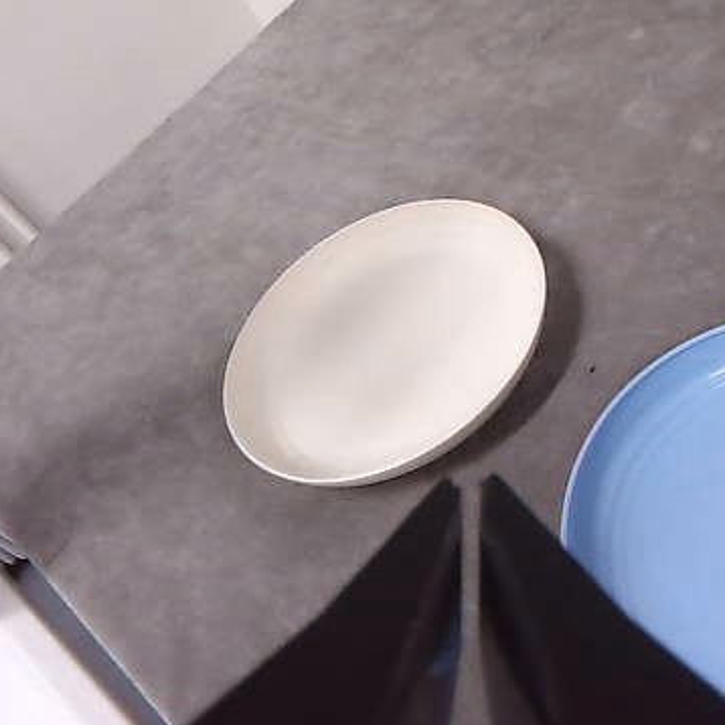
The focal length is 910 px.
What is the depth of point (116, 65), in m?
1.418
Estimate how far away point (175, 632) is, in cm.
46.4
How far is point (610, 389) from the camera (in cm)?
45.6
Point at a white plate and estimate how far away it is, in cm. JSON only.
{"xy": [397, 331], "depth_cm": 54.2}
